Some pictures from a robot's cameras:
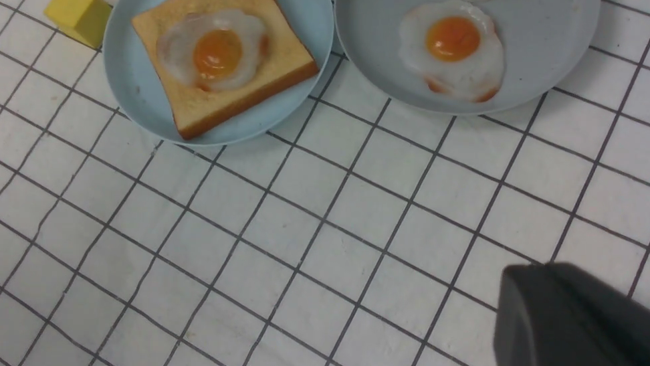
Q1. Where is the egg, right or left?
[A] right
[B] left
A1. A

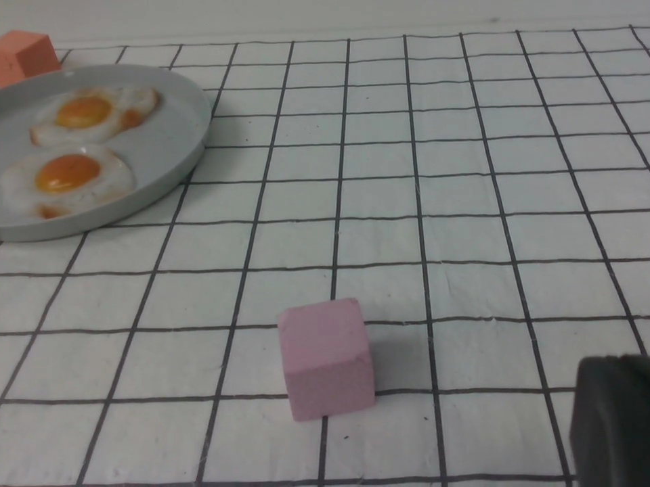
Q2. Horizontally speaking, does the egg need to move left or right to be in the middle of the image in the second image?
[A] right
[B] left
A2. A

